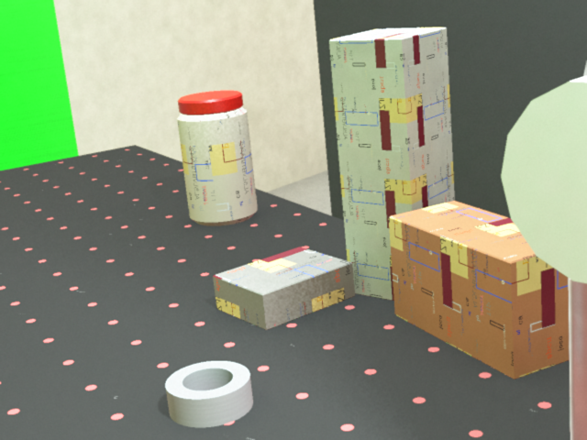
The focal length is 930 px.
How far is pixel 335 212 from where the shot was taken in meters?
1.682

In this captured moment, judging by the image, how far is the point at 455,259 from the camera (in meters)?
0.613

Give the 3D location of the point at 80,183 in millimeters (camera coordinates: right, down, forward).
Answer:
(-283, -48, 1238)

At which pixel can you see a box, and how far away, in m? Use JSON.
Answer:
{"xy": [479, 287], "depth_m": 0.595}

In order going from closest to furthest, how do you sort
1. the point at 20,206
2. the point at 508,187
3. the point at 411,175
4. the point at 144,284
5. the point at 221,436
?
1. the point at 508,187
2. the point at 221,436
3. the point at 411,175
4. the point at 144,284
5. the point at 20,206

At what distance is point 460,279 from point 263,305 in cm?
15.5

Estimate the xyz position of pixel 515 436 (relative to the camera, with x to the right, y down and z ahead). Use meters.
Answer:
(0.123, 0.120, 0.518)

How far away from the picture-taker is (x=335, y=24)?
5.074ft

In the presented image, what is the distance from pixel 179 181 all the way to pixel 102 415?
2.064 ft

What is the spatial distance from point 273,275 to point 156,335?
0.101m

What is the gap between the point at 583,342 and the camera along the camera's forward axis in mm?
362

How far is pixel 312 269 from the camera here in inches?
28.82

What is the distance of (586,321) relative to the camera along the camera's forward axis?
35.7cm

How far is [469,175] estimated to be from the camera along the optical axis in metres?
1.329

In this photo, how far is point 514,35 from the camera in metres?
1.189

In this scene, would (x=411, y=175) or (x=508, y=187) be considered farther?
(x=411, y=175)

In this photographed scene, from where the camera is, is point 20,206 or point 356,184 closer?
point 356,184

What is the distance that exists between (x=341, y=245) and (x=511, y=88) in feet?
1.496
